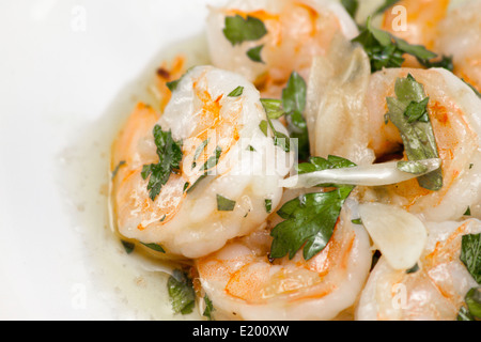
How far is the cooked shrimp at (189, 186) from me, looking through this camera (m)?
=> about 0.153 metres
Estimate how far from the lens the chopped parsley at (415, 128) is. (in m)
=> about 0.153 metres
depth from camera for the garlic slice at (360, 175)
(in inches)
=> about 6.1 inches
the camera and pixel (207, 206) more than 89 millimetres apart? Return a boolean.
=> true
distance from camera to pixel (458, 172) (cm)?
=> about 14.8 centimetres
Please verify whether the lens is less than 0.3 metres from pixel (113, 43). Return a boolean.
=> true
